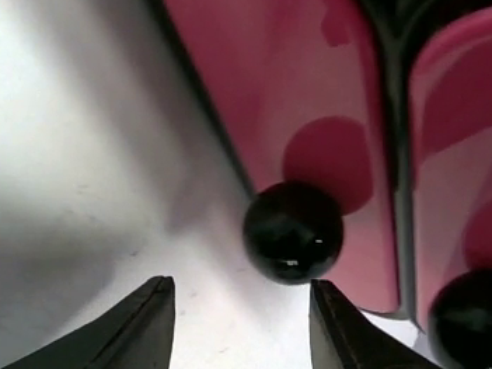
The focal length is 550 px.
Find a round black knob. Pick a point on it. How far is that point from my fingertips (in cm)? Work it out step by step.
Where the fingertips would meet: at (240, 290), depth ~ 14.9 cm
Round black knob: at (293, 233), depth ~ 13.5 cm
Ahead = object depth - fingertip depth = 13.5 - 14.9 = -1.4 cm
Right of the fingertips ~ 1.4 cm
Down from the fingertips ~ -1.5 cm
Distance = sqrt(ahead**2 + right**2 + down**2) = sqrt((-1.4)**2 + 1.4**2 + (-1.5)**2) = 2.5 cm
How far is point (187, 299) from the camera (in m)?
0.196
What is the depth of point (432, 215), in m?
0.114
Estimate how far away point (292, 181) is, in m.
0.138
